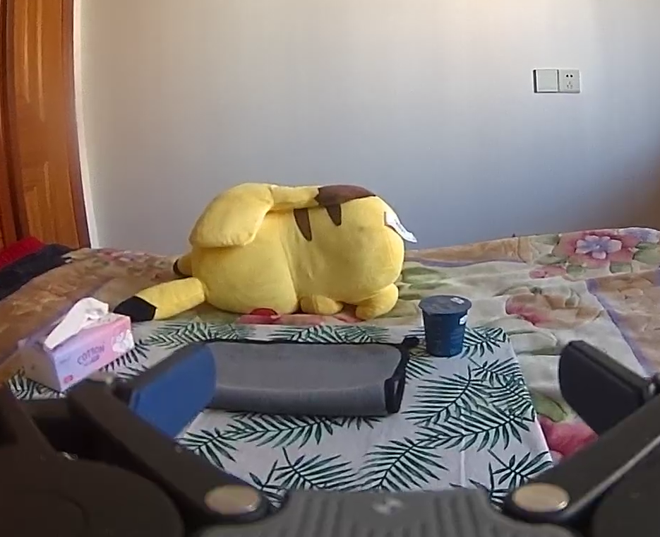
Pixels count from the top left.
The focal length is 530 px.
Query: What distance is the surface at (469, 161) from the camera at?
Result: ~179.5 cm
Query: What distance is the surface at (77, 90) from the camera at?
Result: ~199.9 cm
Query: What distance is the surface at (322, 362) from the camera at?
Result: ~66.2 cm
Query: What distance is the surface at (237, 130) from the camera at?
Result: ~194.5 cm
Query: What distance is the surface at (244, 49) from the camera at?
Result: ~184.9 cm
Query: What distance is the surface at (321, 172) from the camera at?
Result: ~192.6 cm
